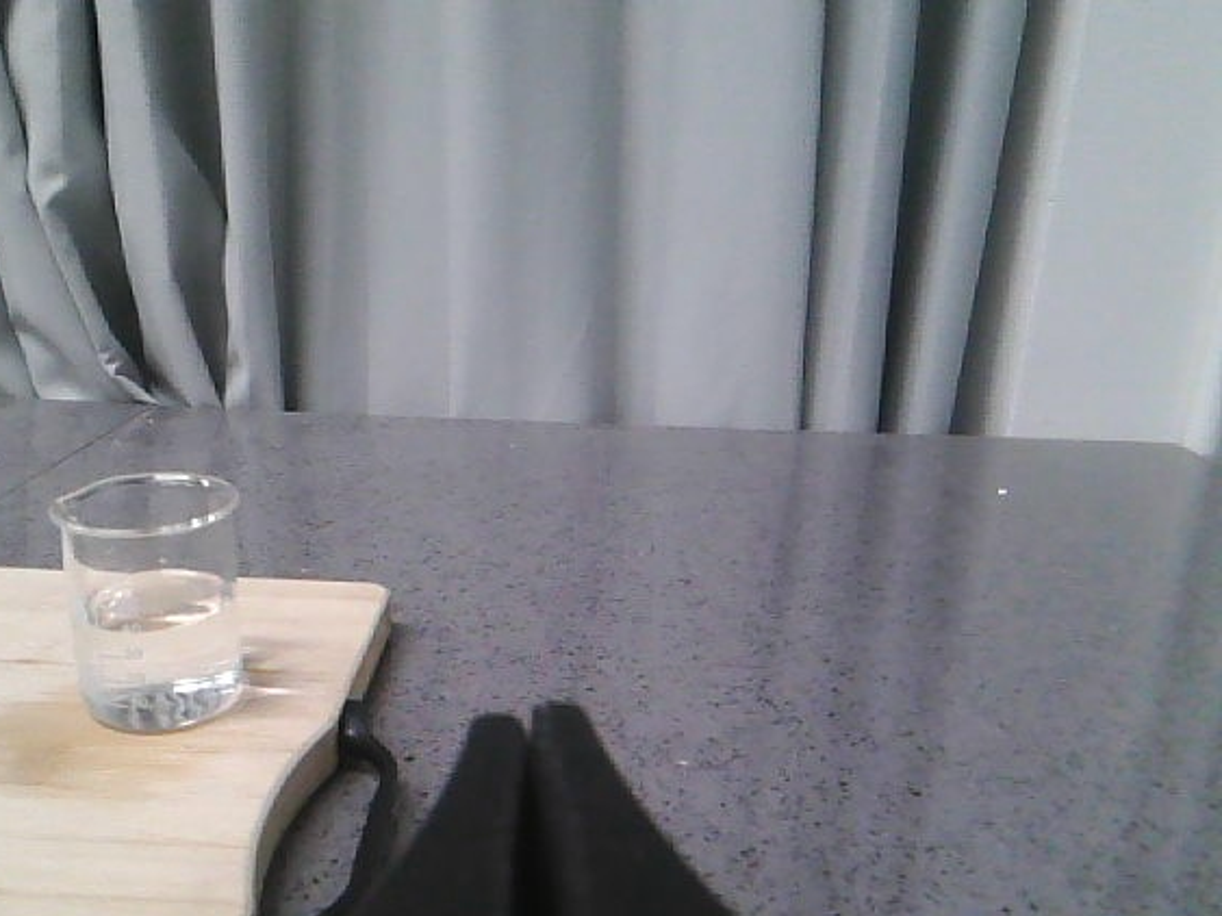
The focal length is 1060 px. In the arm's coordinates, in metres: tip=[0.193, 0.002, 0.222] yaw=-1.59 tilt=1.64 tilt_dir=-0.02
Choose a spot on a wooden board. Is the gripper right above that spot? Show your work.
Wooden board: pixel (7, 869)
Where the gripper would land: below the picture
Error right in the picture ≈ -0.119 m
Error up in the picture ≈ 0.103 m
Picture right, in the arm's axes = (cos(yaw), sin(yaw)) = (cos(-1.59), sin(-1.59)) = (-0.019, -1.000)
Picture up, in the arm's axes = (-sin(yaw), cos(yaw)) = (1.000, -0.019)
Move = error right · picture right + error up · picture up = -0.119 · (-0.019, -1.000) + 0.103 · (1.000, -0.019) = (0.105, 0.117) m
Target = tip + move = (0.193, 0.002) + (0.105, 0.117) = (0.298, 0.119) m
Distance to move = √(0.105² + 0.117²) = 0.157 m
Lined up (within 0.02 m)? 0.157 ≥ 0.02, so no
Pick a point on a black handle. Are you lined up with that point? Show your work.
Black handle: pixel (344, 847)
Where the gripper would land: below the picture
Error right in the picture ≈ -0.052 m
Error up in the picture ≈ 0.137 m
Picture right, in the arm's axes = (cos(yaw), sin(yaw)) = (cos(-1.59), sin(-1.59)) = (-0.019, -1.000)
Picture up, in the arm's axes = (-sin(yaw), cos(yaw)) = (1.000, -0.019)
Move = error right · picture right + error up · picture up = -0.052 · (-0.019, -1.000) + 0.137 · (1.000, -0.019) = (0.138, 0.049) m
Target = tip + move = (0.193, 0.002) + (0.138, 0.049) = (0.331, 0.051) m
Distance to move = √(0.138² + 0.049²) = 0.146 m
Lined up (within 0.02 m)? 0.146 ≥ 0.02, so no
